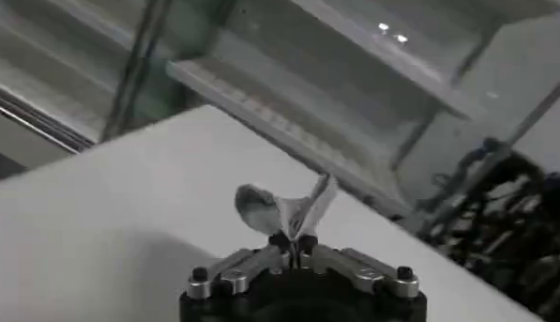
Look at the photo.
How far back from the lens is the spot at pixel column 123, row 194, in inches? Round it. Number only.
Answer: 12
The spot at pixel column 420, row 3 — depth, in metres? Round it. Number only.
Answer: 1.18
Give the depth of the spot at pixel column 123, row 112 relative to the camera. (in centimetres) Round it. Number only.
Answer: 89
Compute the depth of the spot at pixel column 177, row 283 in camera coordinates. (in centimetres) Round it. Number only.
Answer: 26
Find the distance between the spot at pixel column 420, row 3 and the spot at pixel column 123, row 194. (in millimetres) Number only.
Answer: 1277
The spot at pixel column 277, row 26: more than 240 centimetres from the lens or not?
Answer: No
